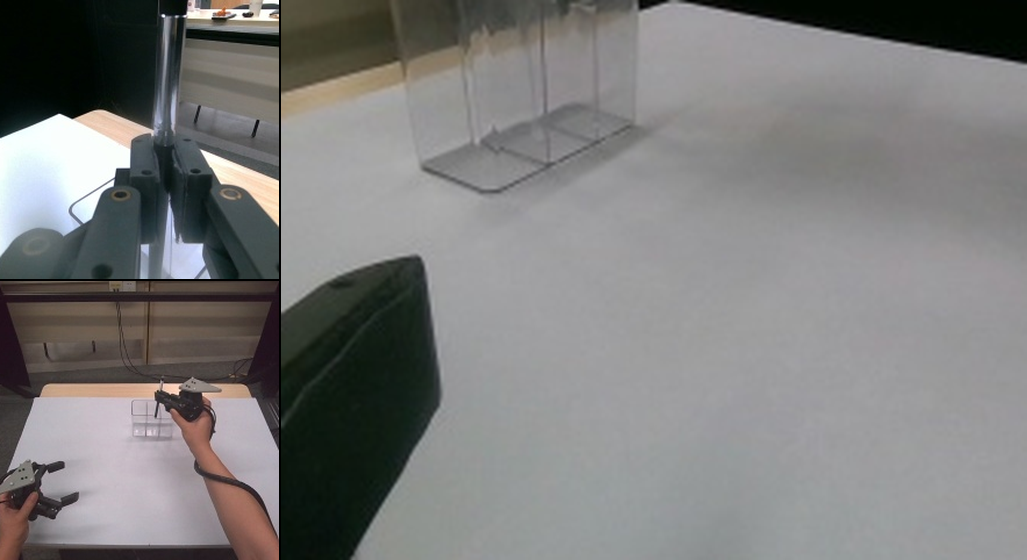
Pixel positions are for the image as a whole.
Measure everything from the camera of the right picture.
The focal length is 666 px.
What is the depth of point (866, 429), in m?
0.22
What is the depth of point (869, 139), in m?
0.43
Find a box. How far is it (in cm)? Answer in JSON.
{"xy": [518, 59], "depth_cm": 31.9}
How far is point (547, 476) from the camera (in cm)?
19.5
